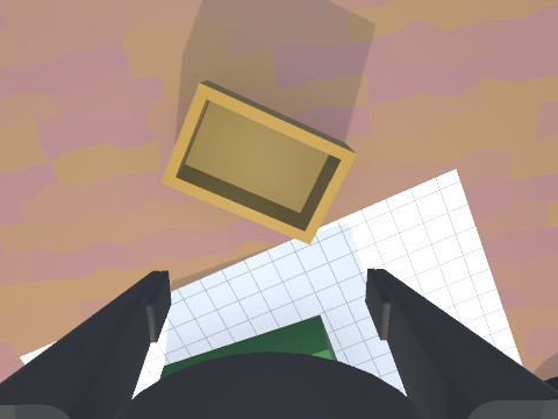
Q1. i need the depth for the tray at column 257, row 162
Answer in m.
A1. 0.284 meters.

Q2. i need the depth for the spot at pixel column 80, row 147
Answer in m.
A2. 0.280 meters.

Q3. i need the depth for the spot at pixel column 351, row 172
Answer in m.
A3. 0.292 meters.

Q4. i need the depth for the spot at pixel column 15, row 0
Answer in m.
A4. 0.253 meters.

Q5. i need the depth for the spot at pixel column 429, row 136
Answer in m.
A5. 0.287 meters.

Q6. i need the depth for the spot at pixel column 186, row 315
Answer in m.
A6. 0.319 meters.

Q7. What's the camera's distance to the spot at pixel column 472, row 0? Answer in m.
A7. 0.263 meters.

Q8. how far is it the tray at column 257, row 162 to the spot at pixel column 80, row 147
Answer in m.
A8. 0.111 meters.

